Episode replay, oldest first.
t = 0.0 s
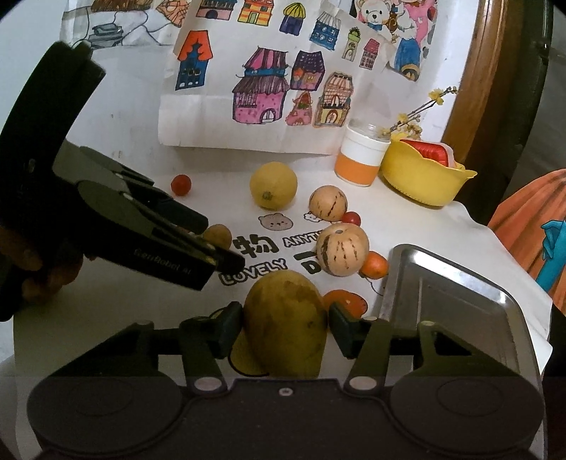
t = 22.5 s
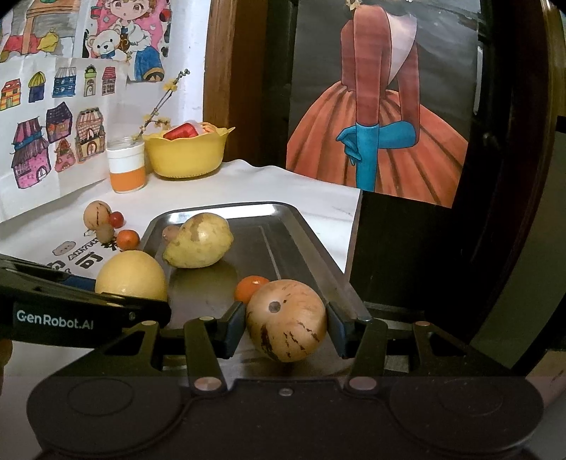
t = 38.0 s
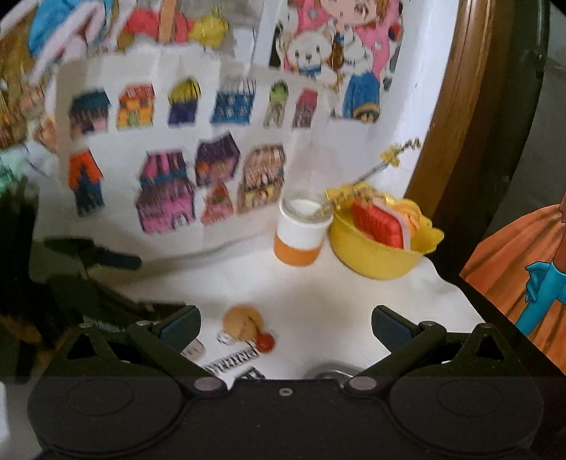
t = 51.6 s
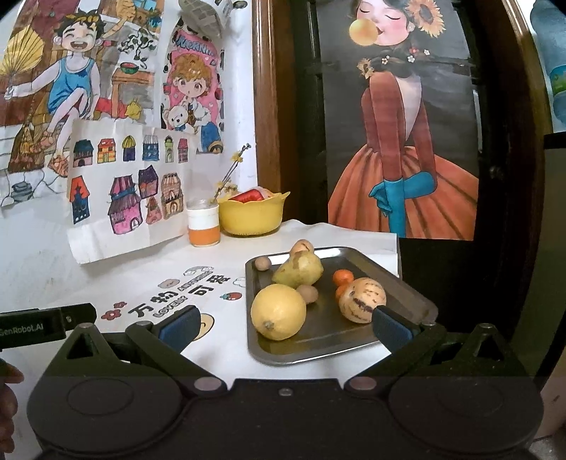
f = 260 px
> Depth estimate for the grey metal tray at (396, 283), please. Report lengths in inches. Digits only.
12.9
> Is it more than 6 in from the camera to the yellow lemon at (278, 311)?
yes
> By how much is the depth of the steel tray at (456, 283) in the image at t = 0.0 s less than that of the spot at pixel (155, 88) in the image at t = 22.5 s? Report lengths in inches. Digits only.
8.9
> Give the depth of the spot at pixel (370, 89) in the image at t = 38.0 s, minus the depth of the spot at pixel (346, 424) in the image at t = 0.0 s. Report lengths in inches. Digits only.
13.3
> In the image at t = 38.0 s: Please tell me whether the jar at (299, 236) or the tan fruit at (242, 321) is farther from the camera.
jar
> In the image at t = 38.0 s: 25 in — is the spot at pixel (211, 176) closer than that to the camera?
yes
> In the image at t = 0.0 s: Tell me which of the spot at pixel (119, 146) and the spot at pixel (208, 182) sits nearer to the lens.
spot at pixel (119, 146)
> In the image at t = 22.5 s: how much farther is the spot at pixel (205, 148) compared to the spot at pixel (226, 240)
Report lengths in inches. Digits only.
9.4
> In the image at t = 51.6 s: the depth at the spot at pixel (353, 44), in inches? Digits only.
30.7
